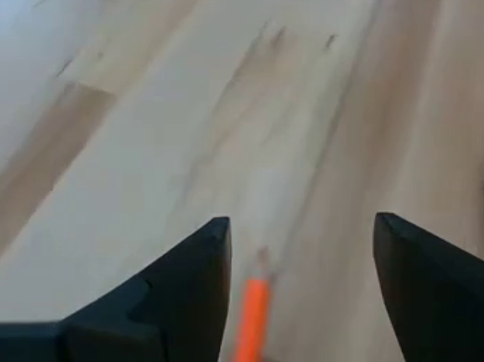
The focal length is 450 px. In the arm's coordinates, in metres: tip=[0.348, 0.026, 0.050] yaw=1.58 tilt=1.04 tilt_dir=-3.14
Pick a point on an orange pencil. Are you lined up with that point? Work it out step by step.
Orange pencil: pixel (255, 307)
Where the gripper would land if lowered vertically: (286, 320)
Gap right in the picture ≈ -0.011 m
Gap up in the picture ≈ 0.004 m
Picture right, in the arm's axes = (cos(yaw), sin(yaw)) = (cos(1.58), sin(1.58)) = (-0.009, 1.000)
Picture up, in the arm's axes = (-sin(yaw), cos(yaw)) = (-1.000, -0.009)
Move = gap right × picture right + gap up × picture up = -0.011 × (-0.009, 1.000) + 0.004 × (-1.000, -0.009) = (-0.004, -0.011) m
Target = tip + move = (0.348, 0.026) + (-0.004, -0.011) = (0.344, 0.015) m
Length of the move = √((-0.004)² + (-0.011)²) = 0.012 m
Lined up (within 0.02 m)? 0.012 < 0.02, so yes
